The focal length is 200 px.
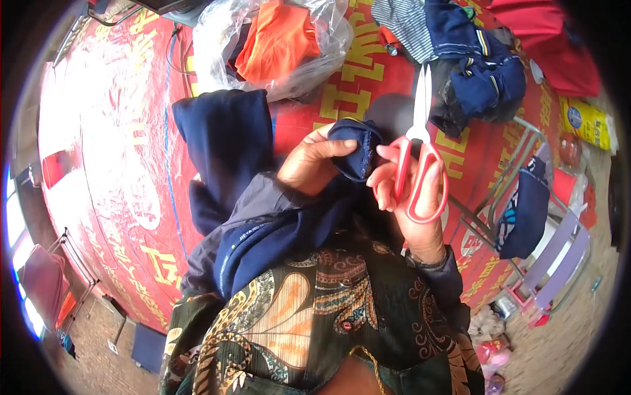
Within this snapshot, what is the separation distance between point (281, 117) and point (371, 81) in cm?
36.3

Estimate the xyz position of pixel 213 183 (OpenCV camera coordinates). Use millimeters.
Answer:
(-174, -29, 301)

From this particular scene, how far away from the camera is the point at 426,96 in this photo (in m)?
0.186

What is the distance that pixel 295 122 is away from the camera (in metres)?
0.687

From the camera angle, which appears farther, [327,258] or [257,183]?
[257,183]

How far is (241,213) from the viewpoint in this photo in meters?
0.250

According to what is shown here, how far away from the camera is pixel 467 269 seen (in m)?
1.144

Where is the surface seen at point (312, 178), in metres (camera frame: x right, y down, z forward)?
(-0.008, -0.027, 0.249)

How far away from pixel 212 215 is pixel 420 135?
1.079 ft

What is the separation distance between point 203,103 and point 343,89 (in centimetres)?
53.1

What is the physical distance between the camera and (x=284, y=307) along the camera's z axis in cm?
17.3

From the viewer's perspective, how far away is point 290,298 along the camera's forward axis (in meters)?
0.179

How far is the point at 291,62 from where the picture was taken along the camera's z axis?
472 mm

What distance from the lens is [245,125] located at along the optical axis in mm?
291

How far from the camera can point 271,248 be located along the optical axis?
209 mm

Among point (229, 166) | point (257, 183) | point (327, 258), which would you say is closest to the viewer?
point (327, 258)

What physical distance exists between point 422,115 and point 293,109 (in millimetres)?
566

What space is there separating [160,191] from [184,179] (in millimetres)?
205

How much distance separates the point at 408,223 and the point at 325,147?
146mm

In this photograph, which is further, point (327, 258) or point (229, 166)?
point (229, 166)

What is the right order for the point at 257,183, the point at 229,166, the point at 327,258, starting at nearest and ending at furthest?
the point at 327,258 < the point at 257,183 < the point at 229,166

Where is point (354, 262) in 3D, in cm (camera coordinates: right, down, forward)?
(4.2, 7.2, 22.6)

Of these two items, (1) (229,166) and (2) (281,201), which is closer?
(2) (281,201)
